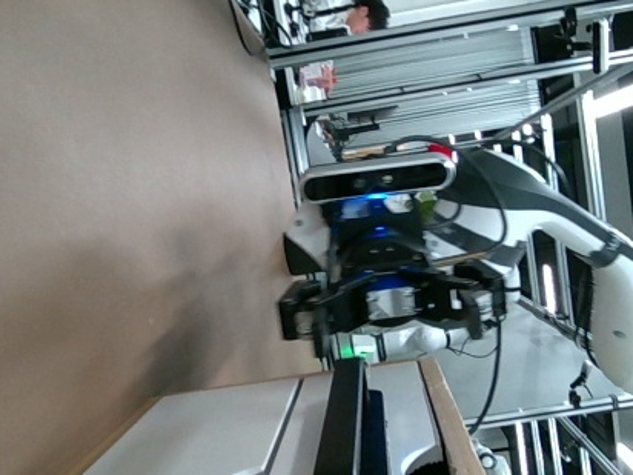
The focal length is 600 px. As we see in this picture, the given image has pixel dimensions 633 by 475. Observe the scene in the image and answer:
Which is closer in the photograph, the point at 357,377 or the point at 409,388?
the point at 357,377

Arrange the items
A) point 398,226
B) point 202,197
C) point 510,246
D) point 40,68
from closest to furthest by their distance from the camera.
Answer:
point 40,68, point 398,226, point 510,246, point 202,197

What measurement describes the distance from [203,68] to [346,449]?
0.660m

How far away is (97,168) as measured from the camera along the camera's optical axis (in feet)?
1.371

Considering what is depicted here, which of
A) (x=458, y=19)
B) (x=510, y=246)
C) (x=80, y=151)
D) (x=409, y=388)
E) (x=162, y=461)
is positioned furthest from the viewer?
(x=458, y=19)

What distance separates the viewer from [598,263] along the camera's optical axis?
0.627m

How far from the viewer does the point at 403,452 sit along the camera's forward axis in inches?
9.90

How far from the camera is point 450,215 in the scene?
1.997 feet

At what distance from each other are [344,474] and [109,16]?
1.413 ft

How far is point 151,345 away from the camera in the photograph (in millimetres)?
455

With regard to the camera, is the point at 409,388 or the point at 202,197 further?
the point at 202,197

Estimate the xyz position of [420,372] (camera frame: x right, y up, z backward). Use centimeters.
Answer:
(6.3, -8.3, -35.8)

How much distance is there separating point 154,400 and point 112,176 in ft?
0.546

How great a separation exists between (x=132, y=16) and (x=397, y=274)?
32.9cm

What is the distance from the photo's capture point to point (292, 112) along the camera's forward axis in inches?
77.61

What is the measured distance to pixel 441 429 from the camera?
0.867 feet

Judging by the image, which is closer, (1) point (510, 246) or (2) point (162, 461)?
(2) point (162, 461)

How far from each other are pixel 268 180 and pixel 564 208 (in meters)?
0.644

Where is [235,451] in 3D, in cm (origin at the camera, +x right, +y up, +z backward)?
(-4.2, -11.1, -30.4)

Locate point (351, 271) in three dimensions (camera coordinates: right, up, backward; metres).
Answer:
(0.026, -0.025, -0.440)

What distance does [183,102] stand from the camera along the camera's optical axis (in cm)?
65.6

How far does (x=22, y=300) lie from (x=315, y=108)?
1.871 metres

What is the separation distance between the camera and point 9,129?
0.320m
